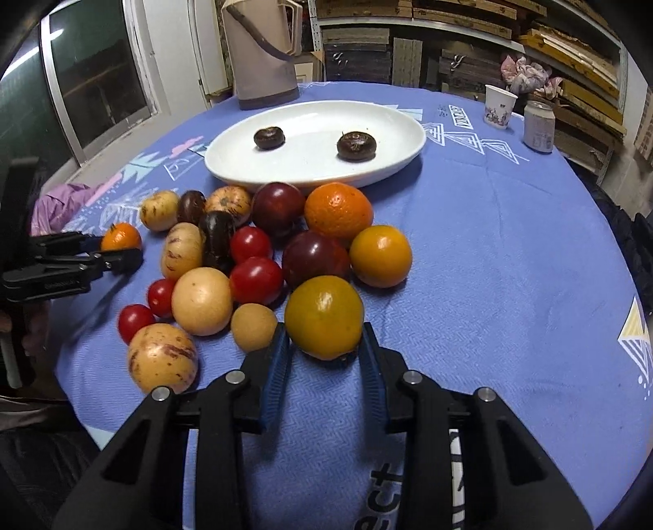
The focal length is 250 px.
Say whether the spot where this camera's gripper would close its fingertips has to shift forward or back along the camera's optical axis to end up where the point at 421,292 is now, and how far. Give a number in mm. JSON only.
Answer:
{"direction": "forward", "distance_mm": 22}

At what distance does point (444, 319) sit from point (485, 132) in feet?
1.313

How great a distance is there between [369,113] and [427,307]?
0.999 ft

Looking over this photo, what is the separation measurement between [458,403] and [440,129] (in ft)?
1.321

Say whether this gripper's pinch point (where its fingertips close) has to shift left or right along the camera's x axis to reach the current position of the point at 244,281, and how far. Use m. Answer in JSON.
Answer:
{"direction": "left", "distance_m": 0.046}

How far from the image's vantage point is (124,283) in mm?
180

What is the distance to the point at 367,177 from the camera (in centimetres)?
19.1

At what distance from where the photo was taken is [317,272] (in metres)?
0.133

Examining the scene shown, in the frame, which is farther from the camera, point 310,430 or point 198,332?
point 198,332

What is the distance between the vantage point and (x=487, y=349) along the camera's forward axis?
0.120 metres

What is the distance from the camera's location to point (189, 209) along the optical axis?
17.8 centimetres

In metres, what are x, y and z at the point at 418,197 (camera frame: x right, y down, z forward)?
(0.088, -0.066, 0.213)

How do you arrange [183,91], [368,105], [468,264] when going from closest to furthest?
[468,264] → [368,105] → [183,91]

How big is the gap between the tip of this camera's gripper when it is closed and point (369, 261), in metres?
0.048

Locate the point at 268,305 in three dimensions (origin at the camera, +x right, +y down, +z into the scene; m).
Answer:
(-0.034, 0.024, 0.154)

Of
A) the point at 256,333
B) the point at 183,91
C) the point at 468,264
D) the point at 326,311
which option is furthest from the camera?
the point at 183,91

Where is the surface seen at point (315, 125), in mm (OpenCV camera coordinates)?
(-10, -214, 331)

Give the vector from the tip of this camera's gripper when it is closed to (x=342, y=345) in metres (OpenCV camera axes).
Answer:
(0.007, -0.003, -0.026)

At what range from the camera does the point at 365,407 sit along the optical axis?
110 mm

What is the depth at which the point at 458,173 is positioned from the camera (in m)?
0.239

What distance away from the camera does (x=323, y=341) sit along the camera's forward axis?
10.2 cm

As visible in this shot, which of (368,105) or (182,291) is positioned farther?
(368,105)

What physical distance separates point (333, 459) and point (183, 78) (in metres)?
1.776

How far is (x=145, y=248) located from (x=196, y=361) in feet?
0.513

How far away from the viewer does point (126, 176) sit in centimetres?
35.2

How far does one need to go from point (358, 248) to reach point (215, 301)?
8.7 cm

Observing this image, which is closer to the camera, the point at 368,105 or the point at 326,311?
the point at 326,311
